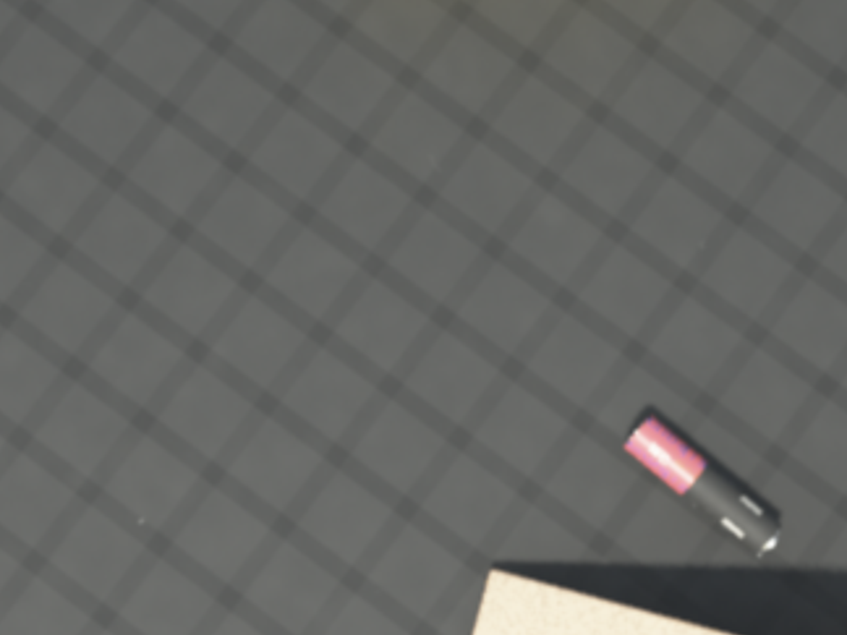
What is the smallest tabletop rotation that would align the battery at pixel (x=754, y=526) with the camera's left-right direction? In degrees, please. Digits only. 40
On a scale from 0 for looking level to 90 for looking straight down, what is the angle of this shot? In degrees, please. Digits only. 83
